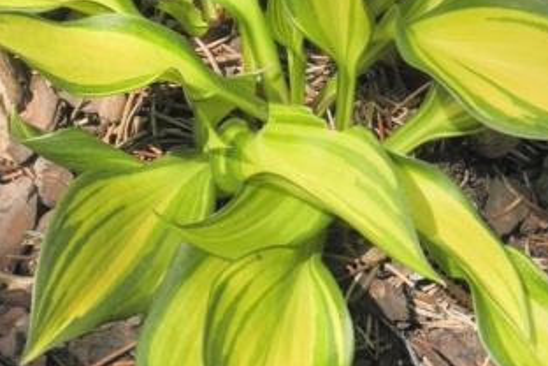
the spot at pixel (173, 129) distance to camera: 50.4 centimetres
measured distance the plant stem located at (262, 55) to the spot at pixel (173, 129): 5.6 centimetres
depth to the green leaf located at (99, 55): 42.5 centimetres
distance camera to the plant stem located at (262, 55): 47.3 centimetres
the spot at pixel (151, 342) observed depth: 39.9 centimetres
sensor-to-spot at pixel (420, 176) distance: 42.7 centimetres
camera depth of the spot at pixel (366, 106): 51.2 centimetres
